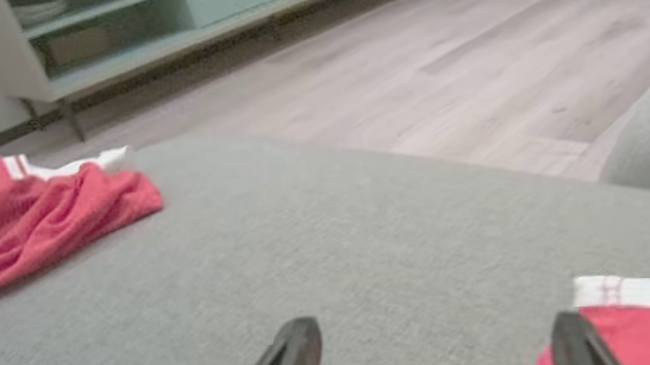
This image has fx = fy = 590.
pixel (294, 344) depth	10.2 centimetres
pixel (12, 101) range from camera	225.3 centimetres
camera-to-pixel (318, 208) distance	38.9 centimetres
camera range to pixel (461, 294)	26.0 centimetres
